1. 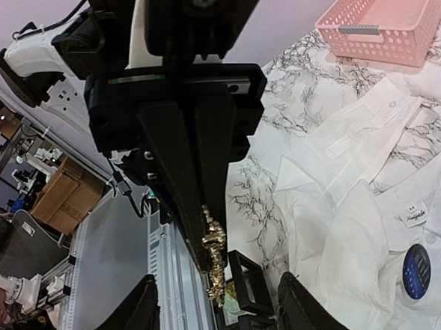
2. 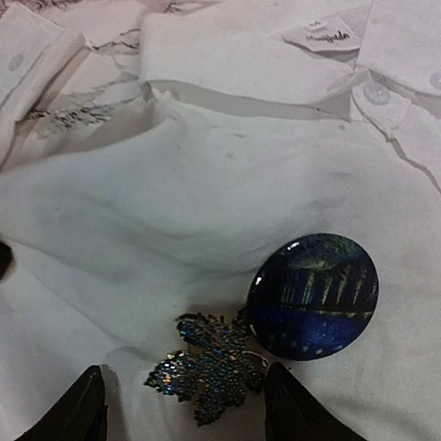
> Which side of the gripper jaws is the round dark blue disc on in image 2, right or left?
right
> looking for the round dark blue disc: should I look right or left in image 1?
right
